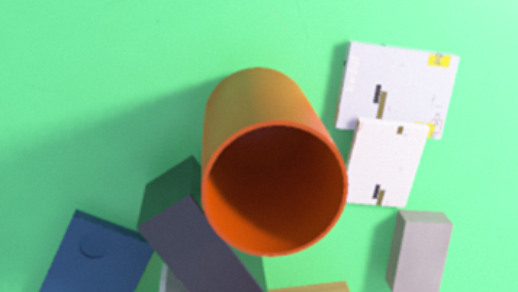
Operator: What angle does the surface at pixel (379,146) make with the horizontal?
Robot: about 11°
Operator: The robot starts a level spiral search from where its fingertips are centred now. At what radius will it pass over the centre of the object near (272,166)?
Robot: about 4.1 centimeters
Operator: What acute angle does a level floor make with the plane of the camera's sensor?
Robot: about 21°
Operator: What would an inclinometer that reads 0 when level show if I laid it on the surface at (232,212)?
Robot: about 90°
